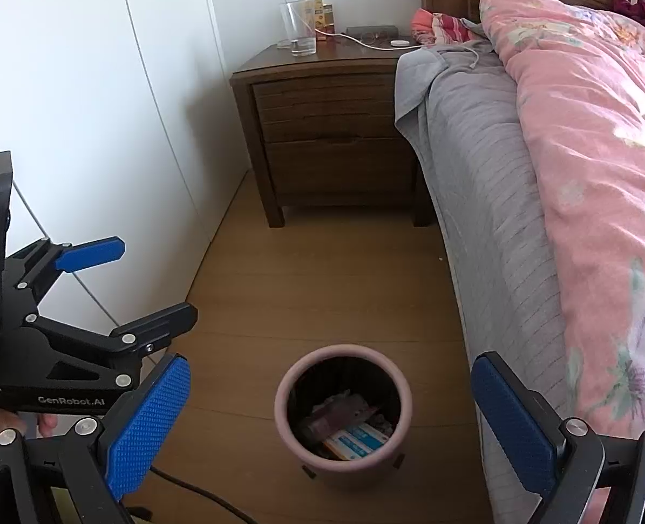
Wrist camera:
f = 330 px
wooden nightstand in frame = yes
